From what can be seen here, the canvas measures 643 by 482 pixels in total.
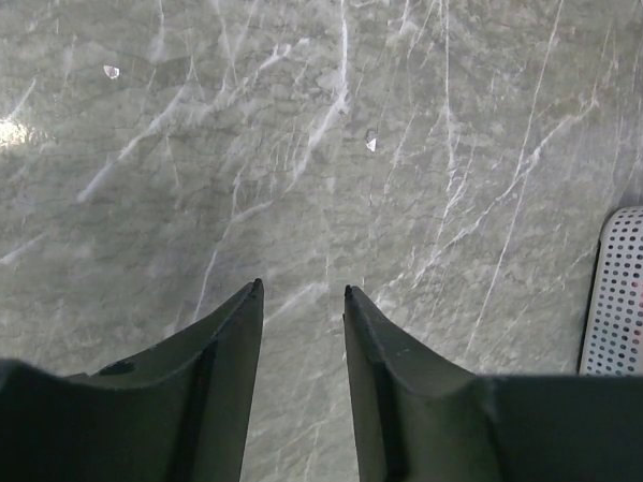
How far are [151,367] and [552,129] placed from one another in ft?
1.627

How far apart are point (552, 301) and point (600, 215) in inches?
5.85

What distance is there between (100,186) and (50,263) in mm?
45

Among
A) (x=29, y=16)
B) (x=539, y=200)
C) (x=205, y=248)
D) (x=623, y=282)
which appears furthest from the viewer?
(x=623, y=282)

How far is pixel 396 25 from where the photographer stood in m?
0.310

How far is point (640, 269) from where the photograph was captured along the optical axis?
20.38 inches

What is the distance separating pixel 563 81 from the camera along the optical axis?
1.494 feet

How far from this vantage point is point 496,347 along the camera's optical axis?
45.2cm

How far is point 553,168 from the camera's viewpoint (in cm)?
47.0

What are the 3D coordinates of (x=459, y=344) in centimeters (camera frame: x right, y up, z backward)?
(13.6, -10.2, -41.3)

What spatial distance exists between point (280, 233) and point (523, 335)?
1.148ft

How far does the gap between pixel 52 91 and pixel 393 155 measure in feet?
0.737

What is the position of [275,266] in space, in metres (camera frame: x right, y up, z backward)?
(-0.031, -0.017, -0.279)

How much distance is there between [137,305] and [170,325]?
0.075 feet

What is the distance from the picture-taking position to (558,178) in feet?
1.572

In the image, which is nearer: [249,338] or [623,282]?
[249,338]

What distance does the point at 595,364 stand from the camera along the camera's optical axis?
21.89 inches

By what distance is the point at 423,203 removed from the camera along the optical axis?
1.160 feet

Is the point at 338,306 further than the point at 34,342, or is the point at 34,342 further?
the point at 338,306

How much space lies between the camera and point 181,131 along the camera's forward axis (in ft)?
0.762

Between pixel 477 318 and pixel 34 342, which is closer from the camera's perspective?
pixel 34 342

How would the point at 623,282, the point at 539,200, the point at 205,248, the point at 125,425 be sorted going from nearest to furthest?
the point at 125,425 < the point at 205,248 < the point at 539,200 < the point at 623,282

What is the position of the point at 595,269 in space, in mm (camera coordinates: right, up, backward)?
(374, -40, -571)
